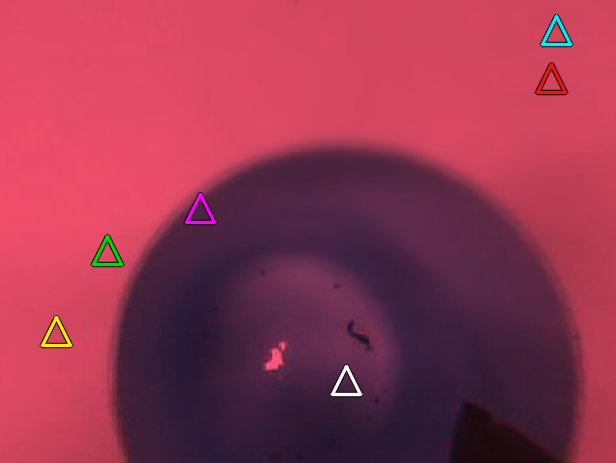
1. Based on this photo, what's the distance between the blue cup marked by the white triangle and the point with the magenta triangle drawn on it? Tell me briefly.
Looks like 0.080 m.
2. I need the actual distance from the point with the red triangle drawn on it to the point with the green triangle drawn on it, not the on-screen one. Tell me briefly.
roughly 0.118 m
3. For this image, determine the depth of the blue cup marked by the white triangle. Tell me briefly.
0.234 m or so.
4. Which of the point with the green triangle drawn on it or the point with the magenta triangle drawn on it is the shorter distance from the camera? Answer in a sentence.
The point with the magenta triangle drawn on it.
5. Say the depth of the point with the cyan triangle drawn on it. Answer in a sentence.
That's 0.252 m.
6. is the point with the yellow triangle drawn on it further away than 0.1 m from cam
yes
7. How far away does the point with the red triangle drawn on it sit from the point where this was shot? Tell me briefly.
About 0.251 m.
